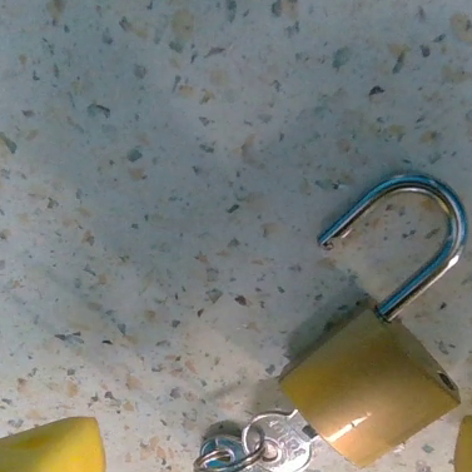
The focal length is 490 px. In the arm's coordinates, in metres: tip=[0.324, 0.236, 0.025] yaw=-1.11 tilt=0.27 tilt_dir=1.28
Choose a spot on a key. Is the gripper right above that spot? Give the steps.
Key: at (289, 446)
Where the gripper would land: (291, 404)
Offset right in the image ~ -0.001 m
Offset up in the image ~ -0.011 m
Image right, in the arm's axes = (cos(yaw), sin(yaw)) = (cos(-1.11), sin(-1.11)) = (0.445, -0.896)
Image up, in the arm's axes = (-sin(yaw), cos(yaw)) = (0.896, 0.445)
Move = offset right * image right + offset up * image up = -0.001 * (0.445, -0.896) + (-0.011) * (0.896, 0.445) = (-0.010, -0.004) m
Goal = tip + move = (0.324, 0.236) + (-0.010, -0.004) = (0.314, 0.232) m
Length of the move = sqrt((-0.010)**2 + (-0.004)**2) = 0.011 m
Lined up (within 0.02 m)? 0.011 < 0.02, so yes
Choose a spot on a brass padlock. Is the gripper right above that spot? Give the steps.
Brass padlock: at (371, 387)
Where the gripper would land: (291, 404)
Offset right in the image ~ 0.017 m
Offset up in the image ~ 0.013 m
Image right, in the arm's axes = (cos(yaw), sin(yaw)) = (cos(-1.11), sin(-1.11)) = (0.445, -0.896)
Image up, in the arm's axes = (-sin(yaw), cos(yaw)) = (0.896, 0.445)
Move = offset right * image right + offset up * image up = 0.017 * (0.445, -0.896) + 0.013 * (0.896, 0.445) = (0.019, -0.009) m
Goal = tip + move = (0.324, 0.236) + (0.019, -0.009) = (0.343, 0.227) m
Length of the move = sqrt(0.019**2 + (-0.009)**2) = 0.021 m
Lined up (within 0.02 m)? 0.021 >= 0.02, so no
